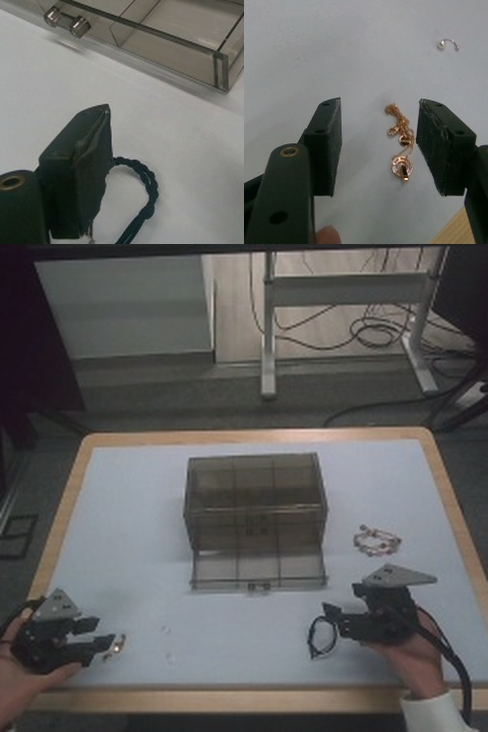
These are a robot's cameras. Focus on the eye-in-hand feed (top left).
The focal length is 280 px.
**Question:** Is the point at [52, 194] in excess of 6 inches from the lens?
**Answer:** nope

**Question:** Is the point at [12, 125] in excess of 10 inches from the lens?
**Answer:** nope

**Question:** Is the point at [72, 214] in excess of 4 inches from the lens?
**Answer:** nope

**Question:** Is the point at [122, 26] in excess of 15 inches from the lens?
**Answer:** nope

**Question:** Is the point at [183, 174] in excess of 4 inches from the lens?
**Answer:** yep

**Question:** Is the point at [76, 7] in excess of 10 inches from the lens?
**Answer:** nope

